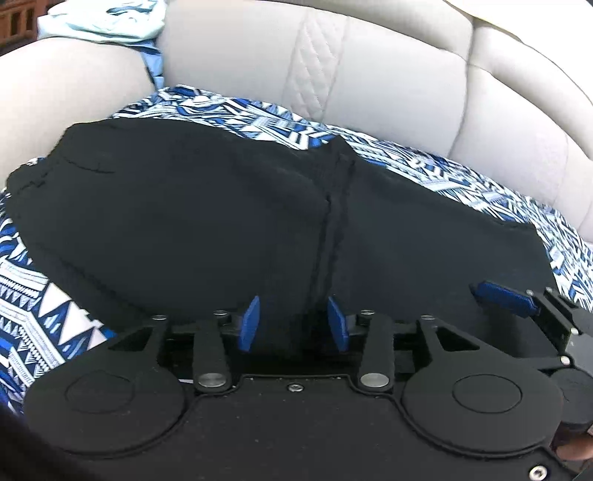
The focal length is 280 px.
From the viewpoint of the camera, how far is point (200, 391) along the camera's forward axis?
5.4 cm

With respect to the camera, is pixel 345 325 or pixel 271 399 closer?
pixel 271 399

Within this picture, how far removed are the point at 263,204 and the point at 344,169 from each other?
3.95 inches

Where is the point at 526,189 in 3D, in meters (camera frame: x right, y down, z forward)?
(0.583, -0.109, 0.510)

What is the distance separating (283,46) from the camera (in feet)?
1.406

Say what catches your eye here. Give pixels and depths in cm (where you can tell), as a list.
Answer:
- beige sofa (389, 85): 45.3 cm
- blue-and-white patterned cover (33, 307)

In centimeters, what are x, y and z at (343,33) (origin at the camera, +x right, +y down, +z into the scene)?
(8.9, -37.4, 41.6)

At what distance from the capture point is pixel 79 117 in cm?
28.1

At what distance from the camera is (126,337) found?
0.248 ft

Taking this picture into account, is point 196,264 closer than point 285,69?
Yes

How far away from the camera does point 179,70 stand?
45.9cm

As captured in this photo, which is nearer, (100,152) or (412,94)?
(100,152)

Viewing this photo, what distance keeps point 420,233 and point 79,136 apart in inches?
14.62

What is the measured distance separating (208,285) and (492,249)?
0.851 ft

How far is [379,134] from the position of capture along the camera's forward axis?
50.1cm

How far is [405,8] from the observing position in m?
0.392

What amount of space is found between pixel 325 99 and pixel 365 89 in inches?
3.13

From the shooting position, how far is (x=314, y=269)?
173 millimetres
